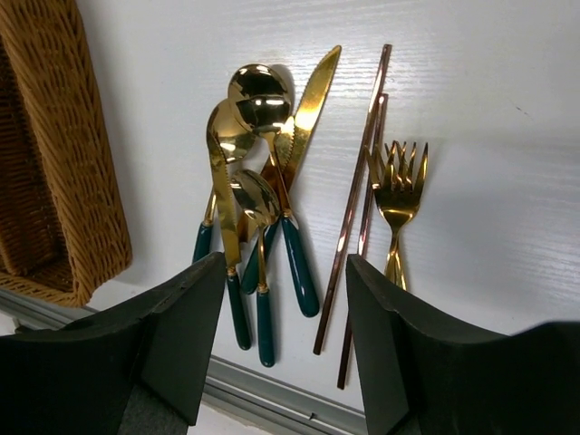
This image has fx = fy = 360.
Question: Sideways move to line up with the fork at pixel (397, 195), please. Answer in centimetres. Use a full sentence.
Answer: The left/right displacement of the fork at pixel (397, 195) relative to the tool tip is 6.5 cm to the right.

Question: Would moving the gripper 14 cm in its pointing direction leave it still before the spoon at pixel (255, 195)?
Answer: Nope.

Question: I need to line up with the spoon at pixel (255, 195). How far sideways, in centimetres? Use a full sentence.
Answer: The sideways correction needed to align the end effector with the spoon at pixel (255, 195) is 2.2 cm to the left.

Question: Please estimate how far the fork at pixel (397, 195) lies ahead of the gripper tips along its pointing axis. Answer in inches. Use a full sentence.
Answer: Depth-wise, along the approach, the fork at pixel (397, 195) lies in front of the fingers by 2.6 in.

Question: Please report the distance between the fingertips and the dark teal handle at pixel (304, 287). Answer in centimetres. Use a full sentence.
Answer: Measured at the fingertips, my distance to the dark teal handle at pixel (304, 287) is 11.9 cm.

